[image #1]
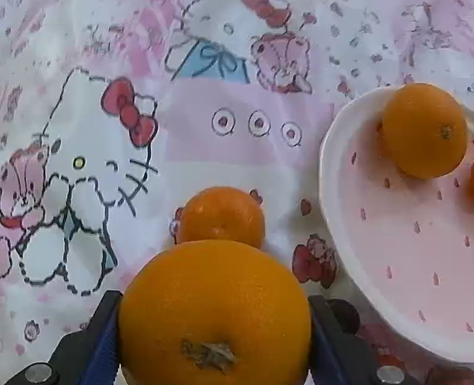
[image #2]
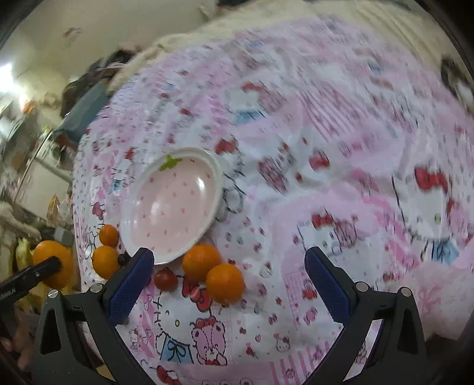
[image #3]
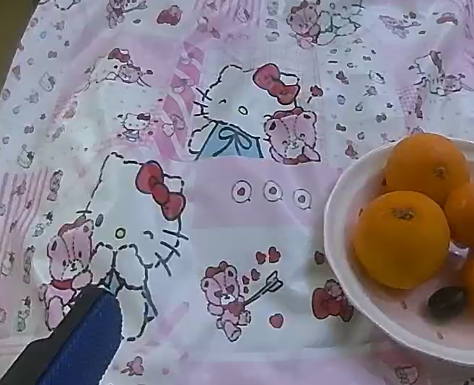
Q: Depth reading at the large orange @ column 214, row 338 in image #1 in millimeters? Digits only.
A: 85
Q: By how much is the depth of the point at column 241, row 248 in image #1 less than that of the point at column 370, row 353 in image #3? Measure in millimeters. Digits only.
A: 142
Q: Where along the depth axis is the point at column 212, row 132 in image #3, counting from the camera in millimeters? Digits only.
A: 357
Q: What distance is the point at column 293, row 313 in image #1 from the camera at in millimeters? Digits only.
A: 95
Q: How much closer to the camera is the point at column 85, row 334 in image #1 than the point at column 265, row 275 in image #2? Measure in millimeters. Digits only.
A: 84
